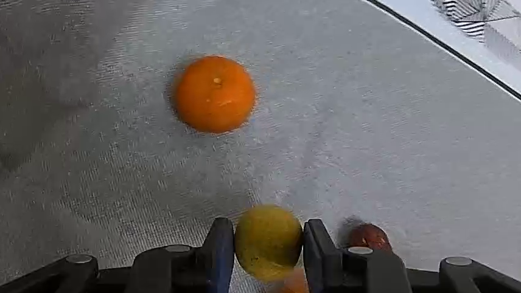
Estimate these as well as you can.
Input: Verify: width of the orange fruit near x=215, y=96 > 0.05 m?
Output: no
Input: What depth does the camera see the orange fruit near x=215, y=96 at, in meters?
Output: 0.206 m
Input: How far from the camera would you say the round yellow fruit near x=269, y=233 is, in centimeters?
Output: 14.0 cm
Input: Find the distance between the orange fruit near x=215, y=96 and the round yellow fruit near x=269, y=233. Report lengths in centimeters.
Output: 8.4 cm
